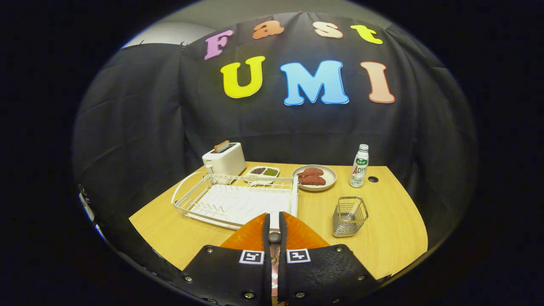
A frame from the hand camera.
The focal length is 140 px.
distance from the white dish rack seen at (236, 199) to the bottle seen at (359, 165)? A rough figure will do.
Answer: about 20 inches
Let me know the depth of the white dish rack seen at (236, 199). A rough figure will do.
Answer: about 20 inches
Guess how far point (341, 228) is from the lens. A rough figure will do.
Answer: about 11 inches
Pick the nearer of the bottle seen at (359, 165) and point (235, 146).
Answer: the bottle seen at (359, 165)
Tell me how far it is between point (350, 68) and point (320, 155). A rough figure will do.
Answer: about 24 inches
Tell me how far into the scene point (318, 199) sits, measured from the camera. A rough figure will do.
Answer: about 19 inches
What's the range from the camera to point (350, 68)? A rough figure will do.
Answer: about 20 inches
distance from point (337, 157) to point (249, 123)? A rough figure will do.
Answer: about 22 inches
